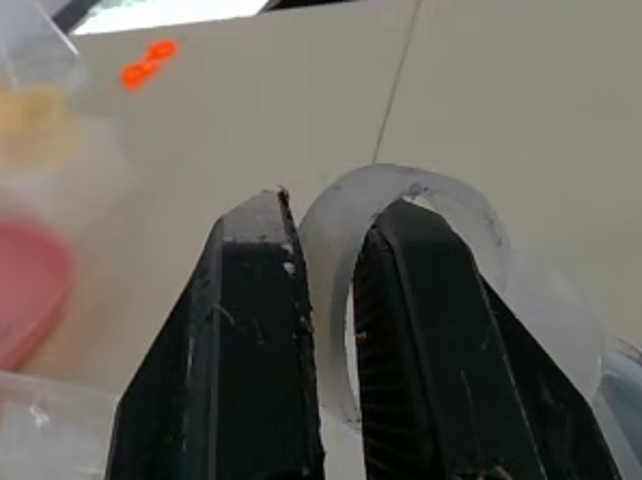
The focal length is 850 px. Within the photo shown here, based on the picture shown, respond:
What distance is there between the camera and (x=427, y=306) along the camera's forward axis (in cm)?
7.5

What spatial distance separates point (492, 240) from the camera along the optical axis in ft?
0.401

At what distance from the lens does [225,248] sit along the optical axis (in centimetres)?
8.0

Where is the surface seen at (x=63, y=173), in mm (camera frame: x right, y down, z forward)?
(-160, -41, 518)

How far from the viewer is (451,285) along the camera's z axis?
77 mm

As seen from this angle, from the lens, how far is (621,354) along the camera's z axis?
6.22 inches

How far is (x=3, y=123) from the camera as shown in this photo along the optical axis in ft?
1.682

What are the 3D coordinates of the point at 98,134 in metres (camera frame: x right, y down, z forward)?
(-0.145, -0.069, 0.541)

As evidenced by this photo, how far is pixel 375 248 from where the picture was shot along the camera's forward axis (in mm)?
84

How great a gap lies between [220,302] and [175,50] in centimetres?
70.0

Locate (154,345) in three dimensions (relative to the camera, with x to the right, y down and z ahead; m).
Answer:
(-0.015, 0.009, 0.075)

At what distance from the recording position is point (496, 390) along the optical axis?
0.225ft

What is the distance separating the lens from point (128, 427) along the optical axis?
0.223 feet
